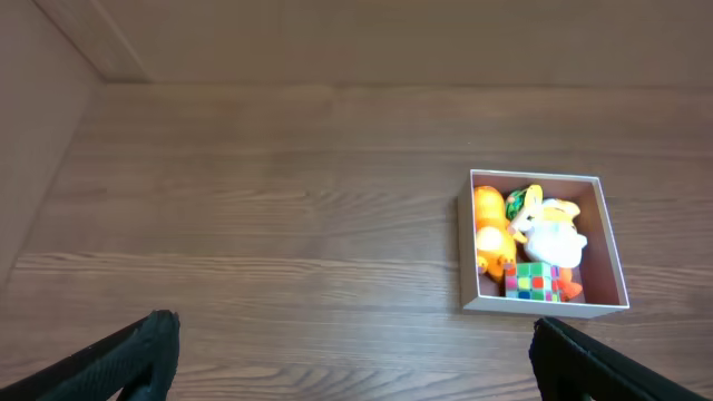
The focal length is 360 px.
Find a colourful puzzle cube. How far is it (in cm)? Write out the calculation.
Position in the image: (530, 277)
Endpoints: (533, 263), (533, 299)
Apparent size = 299 - 263 = 36 px
True size ≈ 4.8 cm
Depth = focal length · true size / apparent size = 360 · 4.8 / 36 = 48.0 cm
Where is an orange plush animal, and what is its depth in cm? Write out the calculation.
Position in the image: (496, 250)
Endpoints: (490, 187), (498, 281)
Apparent size = √((498 - 490)² + (281 - 187)²) = 94 px
True size ≈ 14.1 cm
Depth = focal length · true size / apparent size = 360 · 14.1 / 94 = 54.0 cm
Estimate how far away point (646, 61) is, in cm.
67.5
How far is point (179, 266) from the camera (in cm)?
58.1
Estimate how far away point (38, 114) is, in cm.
62.6
